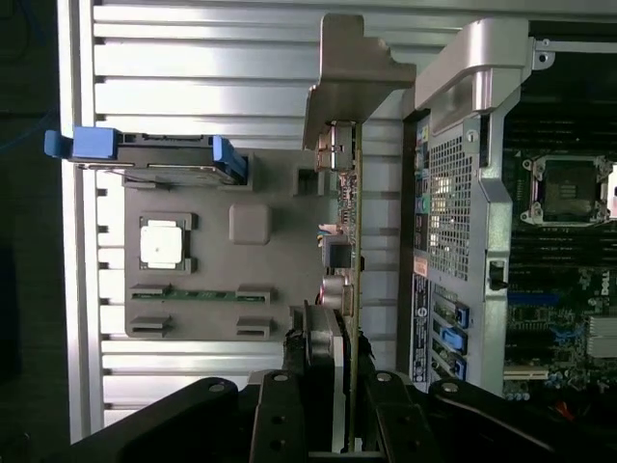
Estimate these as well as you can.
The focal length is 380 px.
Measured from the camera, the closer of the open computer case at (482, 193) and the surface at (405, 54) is the open computer case at (482, 193).
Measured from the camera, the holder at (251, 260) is 0.412 meters away.
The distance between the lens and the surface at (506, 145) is 0.397 meters.
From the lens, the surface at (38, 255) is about 1.293 meters away.
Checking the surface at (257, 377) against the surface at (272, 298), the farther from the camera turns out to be the surface at (272, 298).
